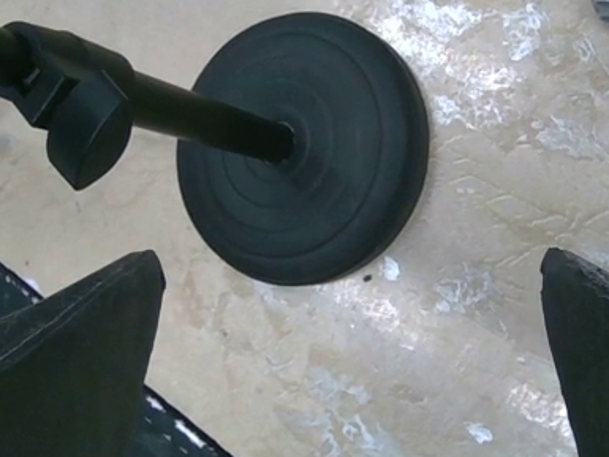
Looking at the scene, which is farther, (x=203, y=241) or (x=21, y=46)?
(x=203, y=241)

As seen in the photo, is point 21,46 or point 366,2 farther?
point 366,2

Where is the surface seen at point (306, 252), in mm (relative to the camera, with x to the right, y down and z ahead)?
(1, 9, 275)

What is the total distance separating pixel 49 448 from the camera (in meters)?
0.100

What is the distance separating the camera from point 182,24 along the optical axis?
33.1cm

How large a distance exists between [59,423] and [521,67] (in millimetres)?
208

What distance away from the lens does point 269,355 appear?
0.300 meters

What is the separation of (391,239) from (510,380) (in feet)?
0.223

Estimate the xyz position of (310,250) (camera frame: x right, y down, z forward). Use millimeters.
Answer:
(3, 8, 274)

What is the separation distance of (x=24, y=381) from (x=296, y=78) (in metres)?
0.207

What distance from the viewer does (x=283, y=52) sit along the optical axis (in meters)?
0.284

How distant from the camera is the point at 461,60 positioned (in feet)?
0.859

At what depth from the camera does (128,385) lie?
0.131 m

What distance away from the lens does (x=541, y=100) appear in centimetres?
24.6

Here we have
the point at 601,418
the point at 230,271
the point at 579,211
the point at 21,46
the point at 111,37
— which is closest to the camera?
the point at 601,418

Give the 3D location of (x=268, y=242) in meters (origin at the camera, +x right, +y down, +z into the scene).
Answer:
(-0.014, 0.005, 0.284)

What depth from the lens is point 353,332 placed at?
28.1cm

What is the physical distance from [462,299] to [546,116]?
0.075 meters

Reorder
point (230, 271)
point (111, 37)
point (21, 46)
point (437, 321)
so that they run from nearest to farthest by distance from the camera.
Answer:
point (21, 46) → point (437, 321) → point (230, 271) → point (111, 37)

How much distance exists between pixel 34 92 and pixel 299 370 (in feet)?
0.561

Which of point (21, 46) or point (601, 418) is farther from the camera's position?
point (21, 46)

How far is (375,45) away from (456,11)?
35 mm

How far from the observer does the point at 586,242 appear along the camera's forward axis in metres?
0.237
